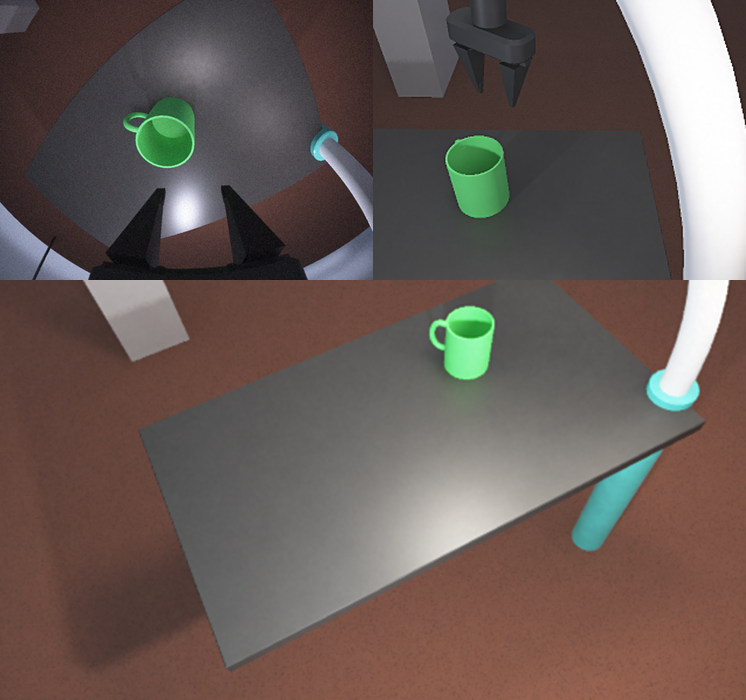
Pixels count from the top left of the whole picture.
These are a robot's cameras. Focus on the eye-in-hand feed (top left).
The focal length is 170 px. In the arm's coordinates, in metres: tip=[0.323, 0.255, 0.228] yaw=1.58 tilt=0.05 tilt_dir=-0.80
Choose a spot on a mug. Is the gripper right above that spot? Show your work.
Mug: at (165, 133)
Going straight down, the gripper lands at: (193, 108)
Offset right in the picture ≈ -0.063 m
Offset up in the picture ≈ -0.050 m
Picture right, in the arm's axes = (cos(yaw), sin(yaw)) = (cos(1.58), sin(1.58)) = (-0.009, 1.000)
Picture up, in the arm's axes = (-sin(yaw), cos(yaw)) = (-1.000, -0.009)
Move = offset right × picture right + offset up × picture up = -0.063 × (-0.009, 1.000) + (-0.050) × (-1.000, -0.009) = (0.051, -0.063) m
New position = tip + move = (0.323, 0.255) + (0.051, -0.063) = (0.374, 0.192) m
Distance to move = √(0.051² + (-0.063)²) = 0.081 m
Lined up (within 0.02 m)? 0.081 ≥ 0.02, so no
